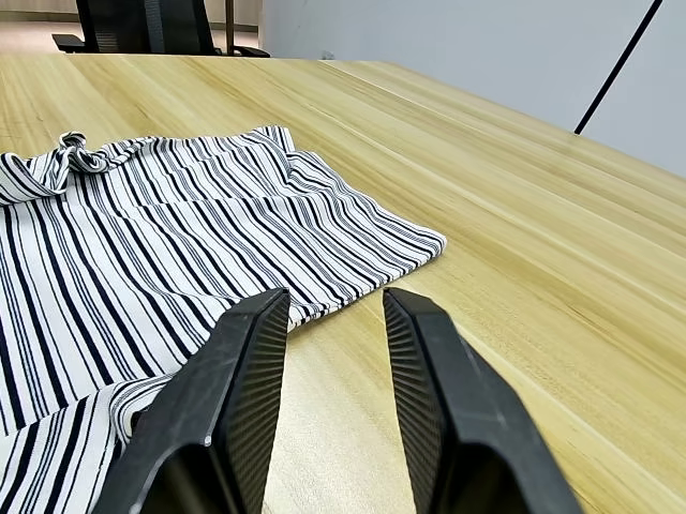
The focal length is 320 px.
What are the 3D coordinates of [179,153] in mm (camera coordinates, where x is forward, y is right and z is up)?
(350, -174, 131)

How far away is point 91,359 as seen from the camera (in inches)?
6.69

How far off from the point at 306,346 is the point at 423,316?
0.139m

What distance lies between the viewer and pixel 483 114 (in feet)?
2.469

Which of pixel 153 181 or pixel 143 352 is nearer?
pixel 143 352

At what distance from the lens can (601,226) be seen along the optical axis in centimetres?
41.3

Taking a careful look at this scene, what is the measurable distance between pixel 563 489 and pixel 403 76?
1.043 m

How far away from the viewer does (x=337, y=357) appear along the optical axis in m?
0.203

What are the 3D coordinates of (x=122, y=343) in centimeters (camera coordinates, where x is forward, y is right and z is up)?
(17.9, -12.0, -3.7)

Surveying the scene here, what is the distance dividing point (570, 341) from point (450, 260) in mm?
111

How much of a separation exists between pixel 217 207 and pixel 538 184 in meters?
0.454

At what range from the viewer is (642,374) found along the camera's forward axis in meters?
0.237

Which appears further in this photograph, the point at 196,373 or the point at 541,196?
the point at 541,196

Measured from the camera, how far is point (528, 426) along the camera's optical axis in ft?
0.183

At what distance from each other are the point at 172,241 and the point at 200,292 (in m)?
0.056

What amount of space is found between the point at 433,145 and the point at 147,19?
1089 mm

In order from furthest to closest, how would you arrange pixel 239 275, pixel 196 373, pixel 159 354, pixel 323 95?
pixel 323 95 > pixel 239 275 > pixel 159 354 > pixel 196 373

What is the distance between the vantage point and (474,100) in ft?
2.772

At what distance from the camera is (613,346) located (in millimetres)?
254

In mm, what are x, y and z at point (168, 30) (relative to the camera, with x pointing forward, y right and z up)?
(1079, -577, 819)

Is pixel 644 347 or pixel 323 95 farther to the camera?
pixel 323 95

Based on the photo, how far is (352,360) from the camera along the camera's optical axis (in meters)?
0.203

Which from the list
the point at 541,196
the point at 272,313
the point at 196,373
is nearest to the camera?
the point at 196,373
